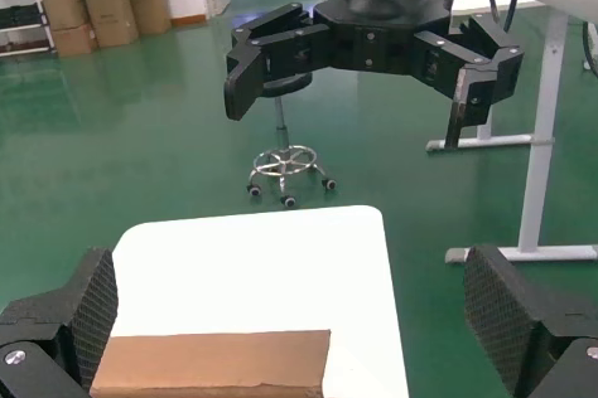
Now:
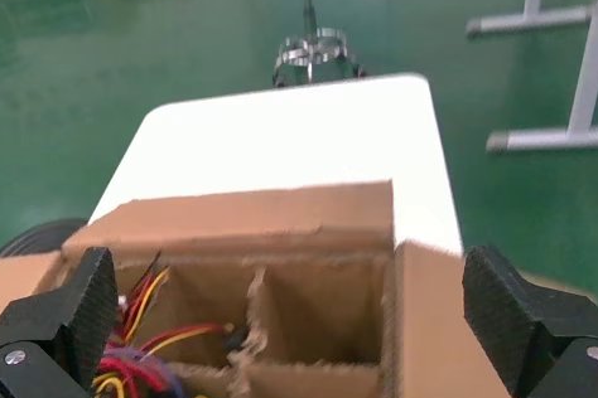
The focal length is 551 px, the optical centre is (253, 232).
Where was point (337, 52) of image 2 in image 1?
[308, 164]
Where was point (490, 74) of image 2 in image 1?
[447, 190]
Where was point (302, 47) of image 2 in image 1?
[274, 159]
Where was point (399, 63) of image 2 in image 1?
[365, 175]
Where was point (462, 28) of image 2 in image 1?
[422, 145]
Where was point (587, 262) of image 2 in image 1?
hidden
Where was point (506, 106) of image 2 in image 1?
[462, 221]
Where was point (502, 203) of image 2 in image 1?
[458, 315]
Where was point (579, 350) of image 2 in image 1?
on the gripper
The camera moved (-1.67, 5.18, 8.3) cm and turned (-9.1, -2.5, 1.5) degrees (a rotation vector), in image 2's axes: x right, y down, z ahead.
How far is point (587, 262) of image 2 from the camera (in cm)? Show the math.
Match in image 1: hidden, so can't triangulate
Depth by eye ≈ 133.9 cm
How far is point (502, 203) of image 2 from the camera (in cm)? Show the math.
Match in image 1: (458, 315)
Lens distortion: small
With the camera's turn undone = (458, 315) rotated by (9.1, 2.5, -1.5) degrees = (485, 222)
Shift in y = 222 − 203 = 19 px
Pixels from centre = 222 − 232 = -10 px
Depth = (focal length × move down − pixels from centre × move ahead) ÷ shift = (551 × 5.18 − (-10) × 8.3) ÷ 19 = (2854.18 − (-83)) ÷ 19 = 2937.18 ÷ 19 = 154.6 cm
